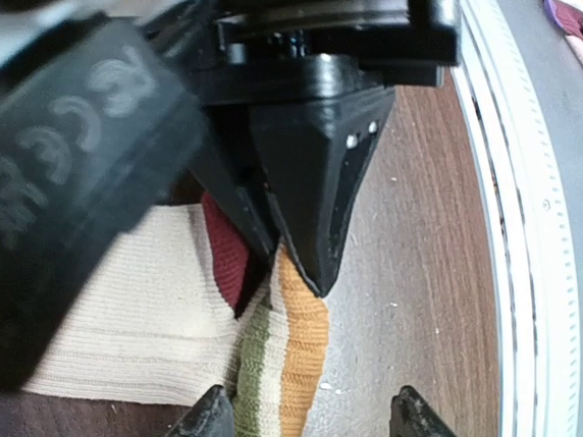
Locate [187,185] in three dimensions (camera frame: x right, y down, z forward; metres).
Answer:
(-0.043, -0.013, 0.135)

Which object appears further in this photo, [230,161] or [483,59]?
[483,59]

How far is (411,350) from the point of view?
157mm

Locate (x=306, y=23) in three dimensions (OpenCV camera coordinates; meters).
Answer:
(0.003, -0.040, 0.063)

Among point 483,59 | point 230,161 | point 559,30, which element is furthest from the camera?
point 559,30

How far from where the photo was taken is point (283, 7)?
0.063m

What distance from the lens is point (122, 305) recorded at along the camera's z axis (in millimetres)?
115

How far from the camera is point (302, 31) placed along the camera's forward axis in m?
0.066

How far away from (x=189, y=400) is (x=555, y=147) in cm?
35.8

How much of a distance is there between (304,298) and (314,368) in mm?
25

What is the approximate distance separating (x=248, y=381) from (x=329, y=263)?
0.050m

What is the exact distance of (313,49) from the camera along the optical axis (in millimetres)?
71

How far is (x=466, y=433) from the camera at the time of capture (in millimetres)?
159

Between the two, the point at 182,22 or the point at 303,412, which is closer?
the point at 182,22

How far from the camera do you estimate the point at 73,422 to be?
0.098m

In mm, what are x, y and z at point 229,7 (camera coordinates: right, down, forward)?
(-14, -47, 66)

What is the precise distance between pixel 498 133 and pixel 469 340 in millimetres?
156

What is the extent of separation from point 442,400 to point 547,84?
0.350 metres

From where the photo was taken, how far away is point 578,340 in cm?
21.8

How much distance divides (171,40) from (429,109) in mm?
174

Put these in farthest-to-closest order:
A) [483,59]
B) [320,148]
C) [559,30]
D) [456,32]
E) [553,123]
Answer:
[559,30] > [553,123] > [483,59] > [320,148] > [456,32]

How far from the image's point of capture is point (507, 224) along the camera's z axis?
0.205 meters

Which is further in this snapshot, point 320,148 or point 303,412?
point 303,412
